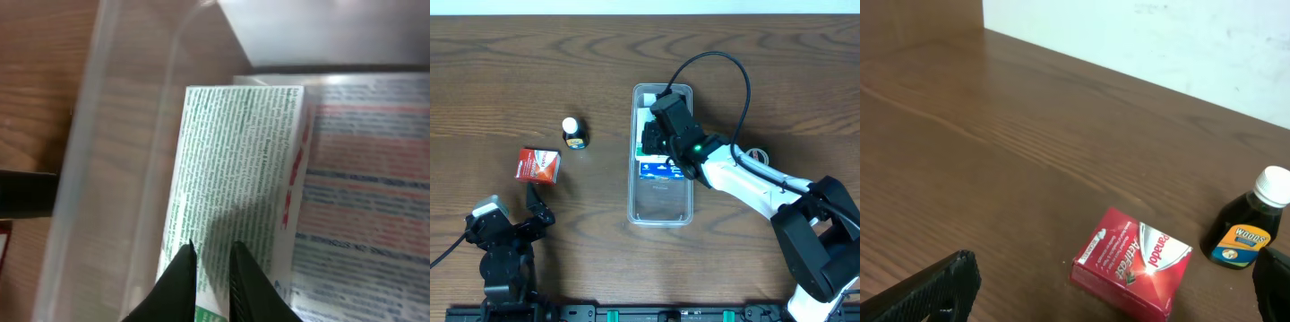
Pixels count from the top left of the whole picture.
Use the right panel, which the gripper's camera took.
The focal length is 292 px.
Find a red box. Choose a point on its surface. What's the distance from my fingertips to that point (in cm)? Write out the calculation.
Where the fingertips would meet: pixel (1106, 264), depth: about 9.5 cm
Red box: pixel (1134, 259), depth: about 24.3 cm
Forward = object depth - fingertip depth = 24.3 - 9.5 = 14.8 cm
Right of the fingertips: about 2.1 cm
Down from the fingertips: about 4.8 cm
Total distance = sqrt(forward^2 + right^2 + down^2) = sqrt(14.8^2 + 2.1^2 + 4.8^2) = 15.7 cm
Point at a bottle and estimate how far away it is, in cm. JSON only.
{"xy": [1255, 223], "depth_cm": 25.1}
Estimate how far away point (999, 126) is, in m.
0.405
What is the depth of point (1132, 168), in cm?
38.7
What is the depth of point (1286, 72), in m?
0.517
